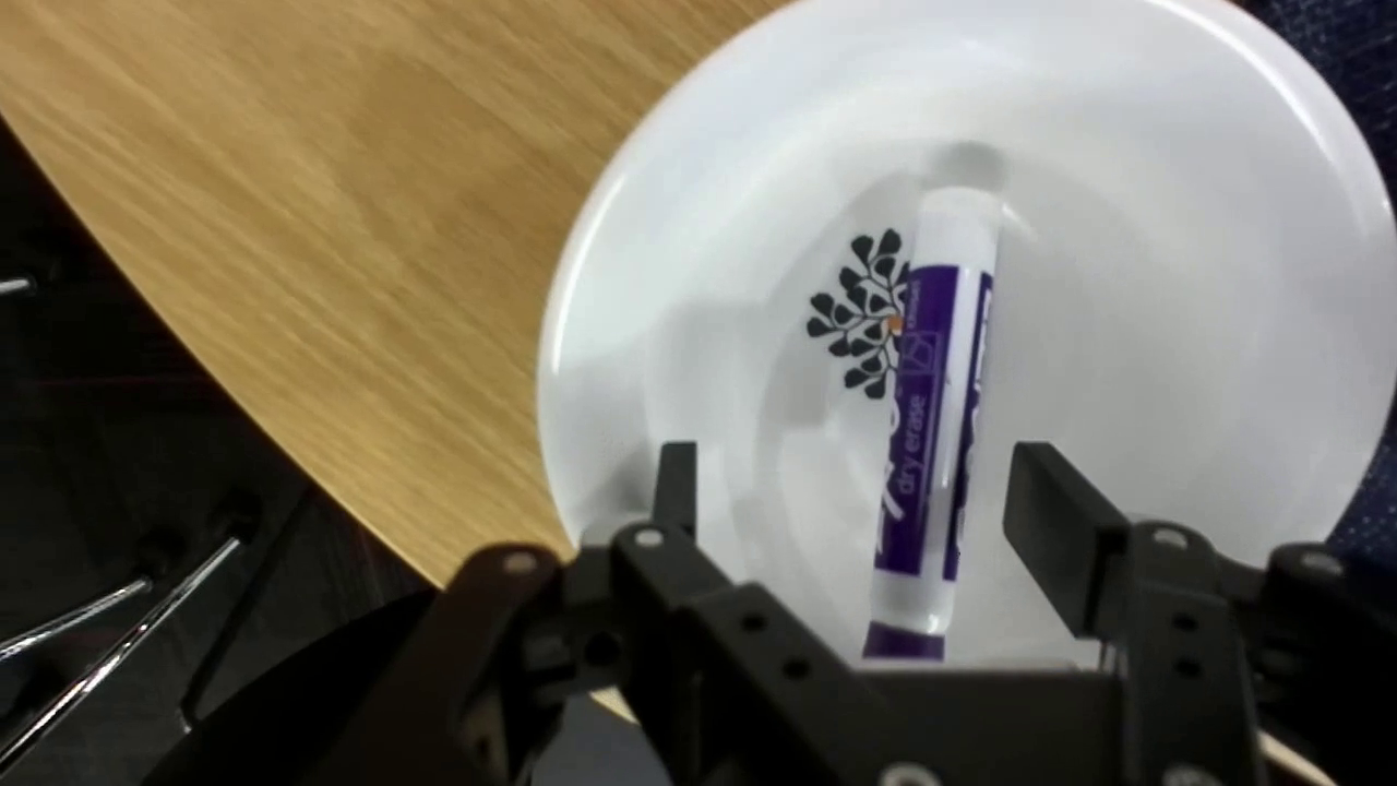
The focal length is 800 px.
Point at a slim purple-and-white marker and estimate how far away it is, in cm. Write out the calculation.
Location: (957, 216)
Edge pixels: (892, 419), (973, 429)
Apparent span = sqrt((973 - 892)**2 + (429 - 419)**2) = 82 px
Physical span ~ 1.7 cm
Distance from the camera = focal length * physical span / apparent span = 800 * 1.7 / 82 = 16.6 cm
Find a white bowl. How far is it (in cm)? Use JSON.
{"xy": [1191, 350], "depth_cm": 17.6}
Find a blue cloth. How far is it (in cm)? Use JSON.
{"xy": [1360, 58], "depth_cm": 16.4}
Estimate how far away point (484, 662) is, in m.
0.094
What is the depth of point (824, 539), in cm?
19.7
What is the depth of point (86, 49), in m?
0.182
